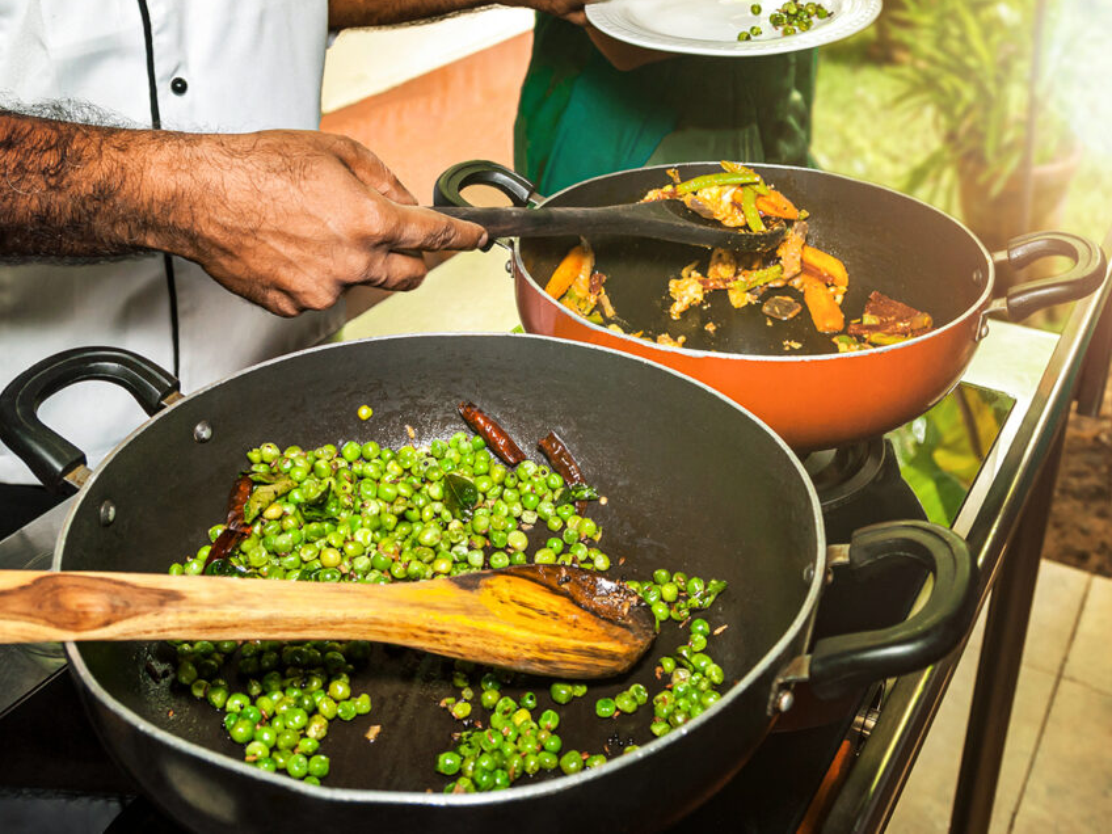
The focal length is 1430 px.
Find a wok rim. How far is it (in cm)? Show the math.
Position in the image: (455, 799)
Endpoints: (68, 649), (821, 595)
Span in the image = √((821 − 68)² + (649 − 595)²) = 755 px
Physical span ≈ 33.0 cm
Distance = focal length × physical span / span in the image = 1430 × 33.0 / 755 = 62.5 cm
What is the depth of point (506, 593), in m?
0.74
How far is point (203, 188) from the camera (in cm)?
87.1
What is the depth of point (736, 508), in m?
0.83
